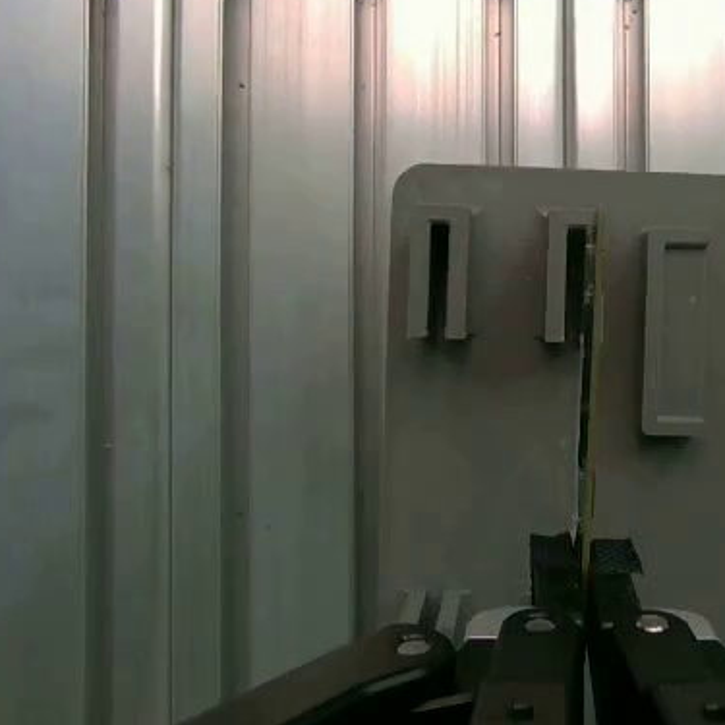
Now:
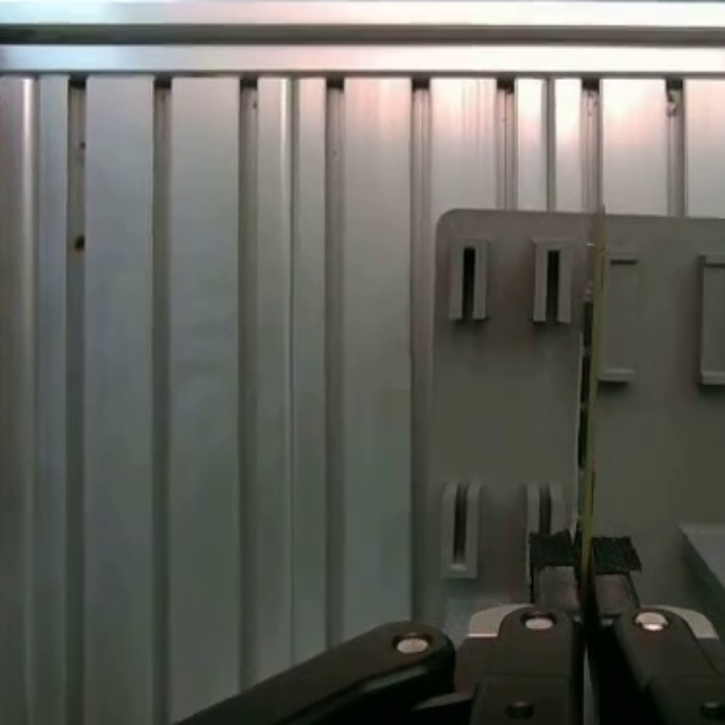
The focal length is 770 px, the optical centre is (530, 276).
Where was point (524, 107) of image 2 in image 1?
[528, 12]
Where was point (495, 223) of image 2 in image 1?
[483, 185]
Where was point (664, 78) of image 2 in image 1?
out of view
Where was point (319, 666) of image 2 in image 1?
on the gripper
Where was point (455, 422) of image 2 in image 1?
[421, 499]
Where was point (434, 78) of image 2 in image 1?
out of view
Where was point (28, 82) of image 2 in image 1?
out of view
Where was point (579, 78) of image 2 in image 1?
out of view
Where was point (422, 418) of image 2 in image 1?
[371, 491]
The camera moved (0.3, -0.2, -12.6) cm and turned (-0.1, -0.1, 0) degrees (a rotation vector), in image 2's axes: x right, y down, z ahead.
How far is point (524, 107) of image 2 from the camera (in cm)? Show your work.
Match in image 1: (528, 12)
Lens distortion: small
With the camera's turn undone = (528, 12) rotated by (0.1, 0.1, 0) degrees = (529, 10)
Parallax in y = 10 − 107 = -97 px
Pixels from centre = 10 − 276 = -266 px
Depth = (focal length × move down − pixels from centre × move ahead) / parallax = (770 × (-0.2) − (-266) × (-12.6)) / (-97) = (-154 − 3351.6) / (-97) = -3505.6 / (-97) = 36.1 cm
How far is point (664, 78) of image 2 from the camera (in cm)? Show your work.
Match in image 1: out of view, so can't triangulate
Depth by eye ≈ 36.1 cm
